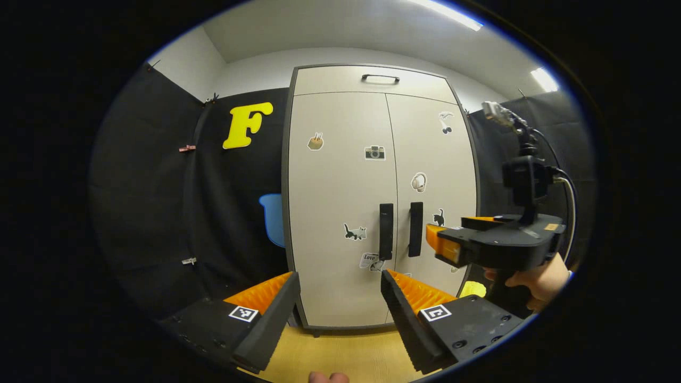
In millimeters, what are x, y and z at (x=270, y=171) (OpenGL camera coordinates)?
(-348, 134, -809)

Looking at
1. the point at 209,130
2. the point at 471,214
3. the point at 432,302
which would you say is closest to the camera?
the point at 432,302

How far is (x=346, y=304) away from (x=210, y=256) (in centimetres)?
85.9

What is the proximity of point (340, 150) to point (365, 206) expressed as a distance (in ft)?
0.529

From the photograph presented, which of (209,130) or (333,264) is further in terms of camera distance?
(209,130)

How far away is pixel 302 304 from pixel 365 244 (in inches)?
11.44

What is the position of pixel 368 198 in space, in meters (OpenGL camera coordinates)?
(0.069, -0.010, -0.391)

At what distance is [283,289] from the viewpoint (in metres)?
0.108

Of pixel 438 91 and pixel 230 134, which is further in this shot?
pixel 230 134

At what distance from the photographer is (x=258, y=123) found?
80.4 centimetres

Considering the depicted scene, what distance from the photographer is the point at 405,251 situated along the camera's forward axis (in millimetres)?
387

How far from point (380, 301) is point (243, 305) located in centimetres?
45.4

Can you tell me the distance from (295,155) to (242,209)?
598 millimetres

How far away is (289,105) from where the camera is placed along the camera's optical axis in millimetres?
399

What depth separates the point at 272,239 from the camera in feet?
2.640

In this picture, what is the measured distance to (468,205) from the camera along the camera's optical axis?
0.384m

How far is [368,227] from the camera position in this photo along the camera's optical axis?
1.279 ft

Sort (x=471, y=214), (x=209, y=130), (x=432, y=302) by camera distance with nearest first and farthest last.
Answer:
(x=432, y=302) < (x=471, y=214) < (x=209, y=130)

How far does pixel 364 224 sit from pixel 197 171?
3.140 ft

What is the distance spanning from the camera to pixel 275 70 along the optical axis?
2.819ft

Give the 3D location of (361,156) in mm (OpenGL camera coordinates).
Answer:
(53, 103, -393)

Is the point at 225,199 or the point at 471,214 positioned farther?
the point at 225,199

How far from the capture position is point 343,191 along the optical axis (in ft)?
1.285
